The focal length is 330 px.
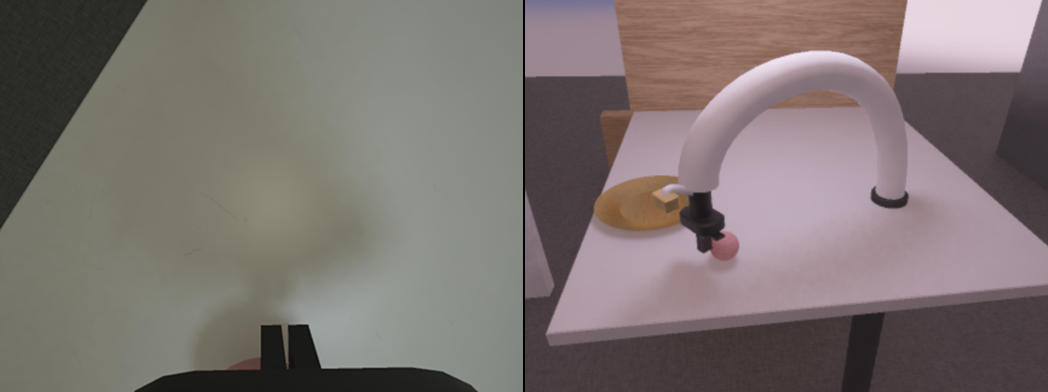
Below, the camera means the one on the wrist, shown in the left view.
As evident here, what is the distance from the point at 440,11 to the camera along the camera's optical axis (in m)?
0.146

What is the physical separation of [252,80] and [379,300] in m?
0.120

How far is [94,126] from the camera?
156 millimetres

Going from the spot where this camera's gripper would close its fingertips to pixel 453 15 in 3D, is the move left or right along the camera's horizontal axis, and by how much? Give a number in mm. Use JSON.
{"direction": "right", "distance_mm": 77}

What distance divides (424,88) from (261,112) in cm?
7.5

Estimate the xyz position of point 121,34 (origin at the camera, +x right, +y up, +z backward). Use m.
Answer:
(-0.407, 0.472, -0.956)

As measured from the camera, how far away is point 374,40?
14.8cm

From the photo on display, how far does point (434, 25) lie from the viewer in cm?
14.7

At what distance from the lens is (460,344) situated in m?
0.156

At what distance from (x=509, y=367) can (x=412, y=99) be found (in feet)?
0.443

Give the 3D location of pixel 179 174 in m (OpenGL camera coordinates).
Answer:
(-0.039, 0.010, -0.156)

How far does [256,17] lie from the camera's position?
0.150 metres

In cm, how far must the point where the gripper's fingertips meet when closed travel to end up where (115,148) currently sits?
11.8

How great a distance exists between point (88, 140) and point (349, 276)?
5.55 inches

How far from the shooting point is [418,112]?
0.491ft

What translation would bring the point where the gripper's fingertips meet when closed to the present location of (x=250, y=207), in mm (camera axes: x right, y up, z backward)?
(-14, 53, -32)

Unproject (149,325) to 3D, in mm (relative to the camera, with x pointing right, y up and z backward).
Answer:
(-55, -64, -161)

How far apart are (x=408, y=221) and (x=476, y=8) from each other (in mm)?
100

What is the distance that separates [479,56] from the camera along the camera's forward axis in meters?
0.147

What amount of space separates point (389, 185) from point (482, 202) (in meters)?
0.043

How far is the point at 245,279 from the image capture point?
158 mm
